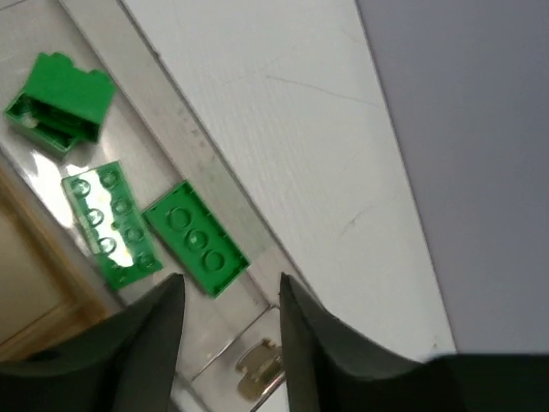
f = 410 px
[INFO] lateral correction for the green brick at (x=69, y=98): left by 2.6in
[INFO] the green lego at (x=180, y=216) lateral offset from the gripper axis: left by 1.3in
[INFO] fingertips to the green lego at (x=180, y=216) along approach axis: 2.9in
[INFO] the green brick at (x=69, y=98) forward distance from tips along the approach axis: 2.5in
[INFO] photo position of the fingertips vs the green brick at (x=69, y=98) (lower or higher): lower
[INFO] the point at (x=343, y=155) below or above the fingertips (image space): above
